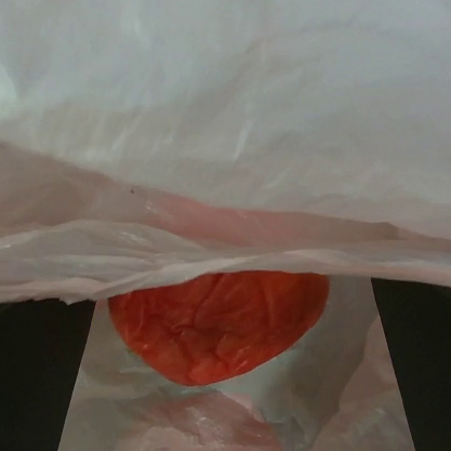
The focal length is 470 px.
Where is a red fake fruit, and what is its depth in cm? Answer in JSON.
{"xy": [211, 326], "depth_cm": 14.1}
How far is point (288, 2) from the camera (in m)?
0.194
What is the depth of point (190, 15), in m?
0.197
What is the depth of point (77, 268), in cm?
12.9
